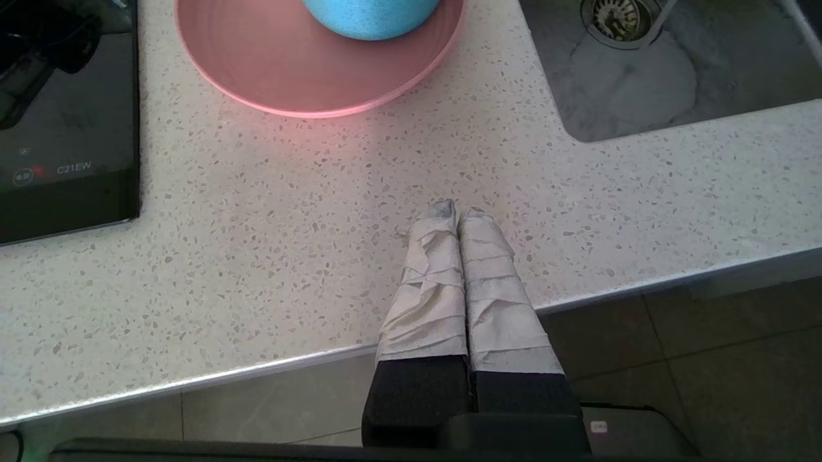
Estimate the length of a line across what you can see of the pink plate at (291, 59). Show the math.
True size ≈ 16.6 cm
Endpoints: (192, 59), (442, 59)
Size in pixels = 442 − 192 = 250 px
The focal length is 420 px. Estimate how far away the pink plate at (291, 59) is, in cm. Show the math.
Distance = focal length × true size ÷ size in pixels = 420 × 16.6 ÷ 250 = 27.9 cm
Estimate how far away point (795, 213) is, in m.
0.276
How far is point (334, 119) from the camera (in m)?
0.298
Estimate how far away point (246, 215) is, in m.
0.279
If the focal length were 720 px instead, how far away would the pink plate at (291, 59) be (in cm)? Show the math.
Distance = focal length × true size ÷ size in pixels = 720 × 16.6 ÷ 250 = 47.8 cm
